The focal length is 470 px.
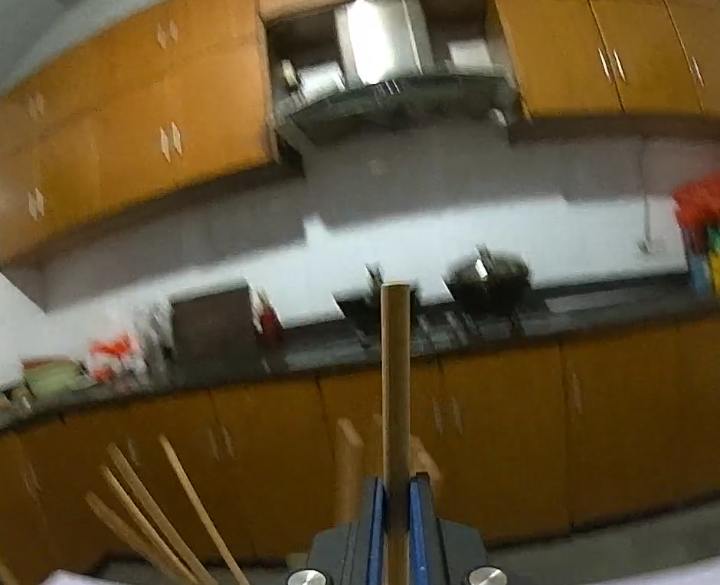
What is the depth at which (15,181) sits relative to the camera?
1.903m

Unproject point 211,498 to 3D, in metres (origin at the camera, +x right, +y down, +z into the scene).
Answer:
(-0.558, 0.729, 1.543)

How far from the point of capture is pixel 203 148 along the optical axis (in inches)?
67.86

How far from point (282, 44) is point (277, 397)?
5.009 ft

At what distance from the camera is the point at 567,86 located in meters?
1.512

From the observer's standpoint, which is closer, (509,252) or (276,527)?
(276,527)

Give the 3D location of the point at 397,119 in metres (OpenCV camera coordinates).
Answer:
(0.138, -0.709, 1.828)

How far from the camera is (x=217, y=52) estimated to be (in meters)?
1.706

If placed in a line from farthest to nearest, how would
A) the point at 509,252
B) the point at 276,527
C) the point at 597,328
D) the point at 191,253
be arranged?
the point at 191,253 → the point at 509,252 → the point at 276,527 → the point at 597,328

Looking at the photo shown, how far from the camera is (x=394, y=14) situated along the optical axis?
1.657 metres

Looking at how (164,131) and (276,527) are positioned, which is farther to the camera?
(164,131)

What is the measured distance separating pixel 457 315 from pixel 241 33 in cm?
143.6

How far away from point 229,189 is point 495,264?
114.5 centimetres

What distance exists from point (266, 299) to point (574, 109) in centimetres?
146.9

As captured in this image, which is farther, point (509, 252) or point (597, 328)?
point (509, 252)

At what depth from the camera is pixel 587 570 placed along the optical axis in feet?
3.795

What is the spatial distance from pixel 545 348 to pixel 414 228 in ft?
2.743

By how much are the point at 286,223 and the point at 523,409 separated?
1275 mm

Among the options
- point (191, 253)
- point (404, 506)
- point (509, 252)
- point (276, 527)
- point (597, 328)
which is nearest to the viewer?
point (404, 506)

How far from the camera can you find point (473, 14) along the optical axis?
5.977 ft

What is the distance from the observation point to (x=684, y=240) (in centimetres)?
174.8

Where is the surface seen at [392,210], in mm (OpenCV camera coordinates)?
(134, -350, 1997)

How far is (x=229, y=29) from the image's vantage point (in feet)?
5.571
